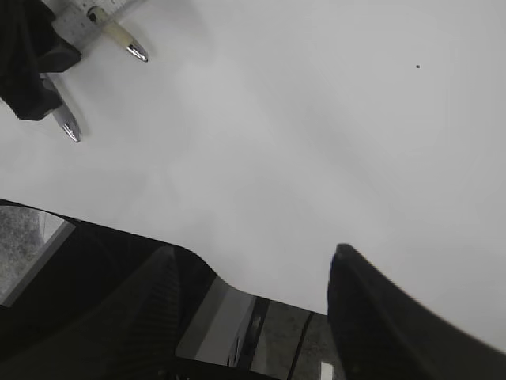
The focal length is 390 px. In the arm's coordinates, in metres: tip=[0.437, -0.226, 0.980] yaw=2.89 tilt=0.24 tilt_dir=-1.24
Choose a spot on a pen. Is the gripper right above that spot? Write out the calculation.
Pen: pixel (97, 15)
Where the gripper would land: (278, 153)
Error right in the picture: about -0.140 m
Error up in the picture: about 0.103 m
Picture right, in the arm's axes = (cos(yaw), sin(yaw)) = (cos(2.89), sin(2.89)) = (-0.969, 0.249)
Picture up, in the arm's axes = (-sin(yaw), cos(yaw)) = (-0.249, -0.969)
Move = error right * picture right + error up * picture up = -0.140 * (-0.969, 0.249) + 0.103 * (-0.249, -0.969) = (0.110, -0.135) m
Target = tip + move = (0.437, -0.226) + (0.110, -0.135) = (0.547, -0.361) m
Distance to move = sqrt(0.110^2 + (-0.135)^2) = 0.174 m
Lined up (within 0.02 m)? 0.174 >= 0.02, so no
